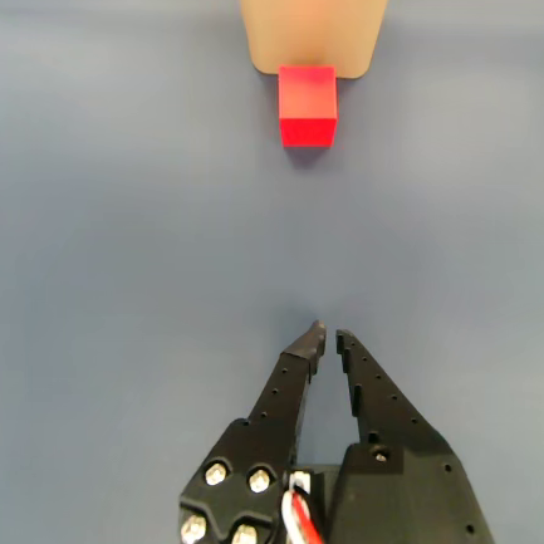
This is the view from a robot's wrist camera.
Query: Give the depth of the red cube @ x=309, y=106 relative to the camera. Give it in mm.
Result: ~162 mm
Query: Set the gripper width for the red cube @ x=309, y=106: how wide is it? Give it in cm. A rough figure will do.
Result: ~3 cm
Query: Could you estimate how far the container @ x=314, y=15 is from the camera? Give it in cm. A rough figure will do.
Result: ~16 cm
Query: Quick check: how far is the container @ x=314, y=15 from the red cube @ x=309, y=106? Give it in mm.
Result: ~44 mm
